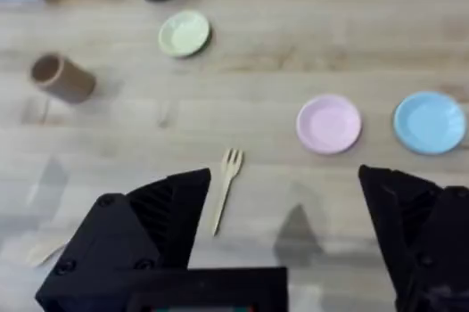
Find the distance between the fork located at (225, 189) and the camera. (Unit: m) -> About 0.413m.
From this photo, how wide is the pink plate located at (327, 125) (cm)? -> 8.0cm wide.
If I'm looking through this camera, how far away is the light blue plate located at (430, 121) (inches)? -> I'd say 15.3in.
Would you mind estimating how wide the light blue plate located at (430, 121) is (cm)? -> It's about 8.2cm across.
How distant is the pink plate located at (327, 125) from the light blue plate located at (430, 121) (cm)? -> ~12.1cm
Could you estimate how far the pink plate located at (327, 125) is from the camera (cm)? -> The camera is 40.9cm from the pink plate located at (327, 125).
